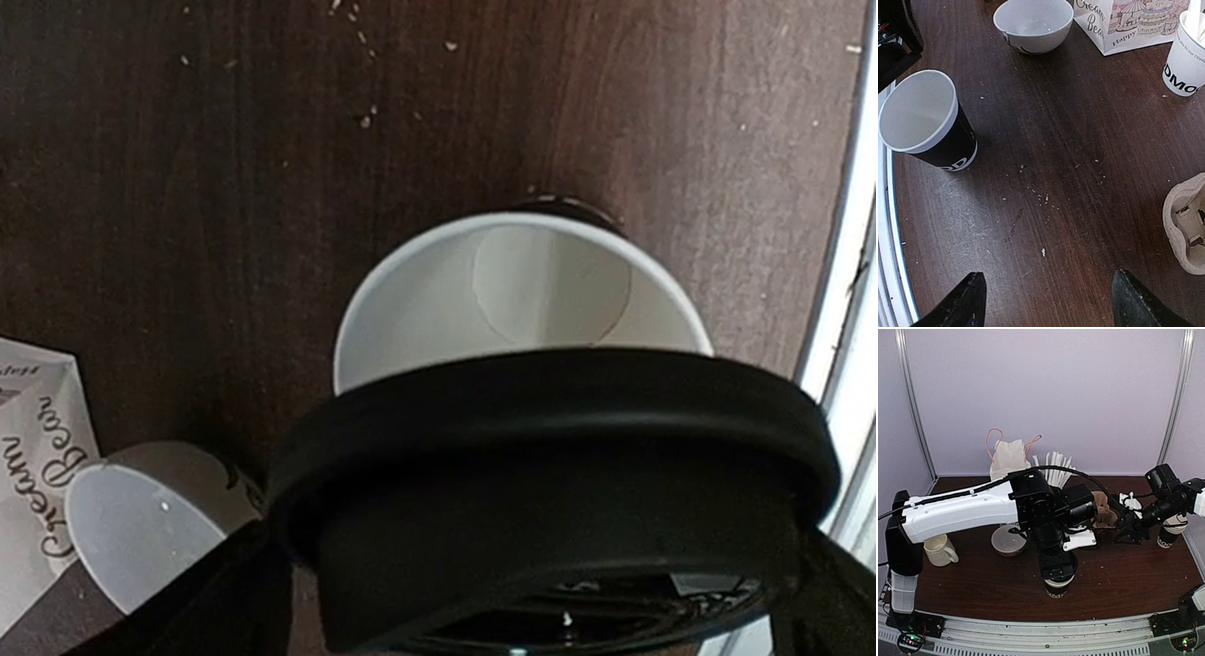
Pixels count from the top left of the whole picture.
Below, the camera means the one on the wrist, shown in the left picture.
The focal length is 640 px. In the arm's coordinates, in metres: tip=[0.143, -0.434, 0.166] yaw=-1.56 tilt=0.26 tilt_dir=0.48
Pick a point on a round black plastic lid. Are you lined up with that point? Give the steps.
Round black plastic lid: pixel (546, 464)
Going straight down, the gripper lands at: (579, 300)
Offset right in the image ≈ 0.003 m
Offset up in the image ≈ 0.036 m (as if seen from straight overhead; perspective puts the point's pixel below the landing spot)
Image right, in the arm's axes = (cos(yaw), sin(yaw)) = (cos(-1.56), sin(-1.56)) = (0.011, -1.000)
Image up, in the arm's axes = (-sin(yaw), cos(yaw)) = (1.000, 0.011)
Move = offset right * image right + offset up * image up = 0.003 * (0.011, -1.000) + 0.036 * (1.000, 0.011) = (0.036, -0.003) m
New position = tip + move = (0.143, -0.434) + (0.036, -0.003) = (0.179, -0.437) m
Length of the move = sqrt(0.036^2 + (-0.003)^2) = 0.036 m
Lined up (within 0.02 m)? 0.036 >= 0.02, so no
